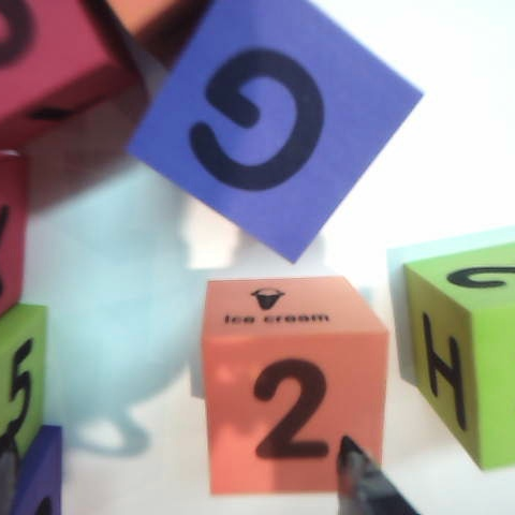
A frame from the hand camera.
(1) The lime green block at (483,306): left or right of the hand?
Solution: The lime green block at (483,306)? right.
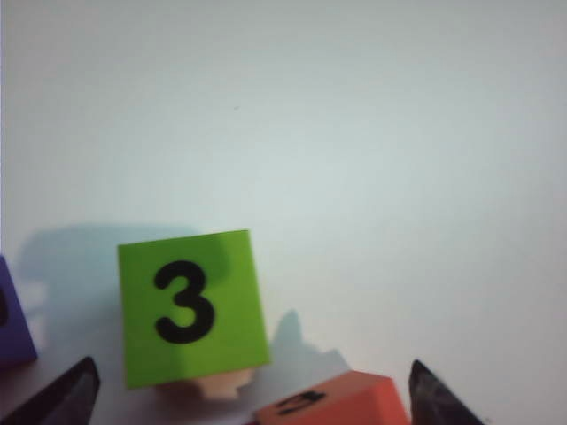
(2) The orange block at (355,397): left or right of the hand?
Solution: The orange block at (355,397)? right.
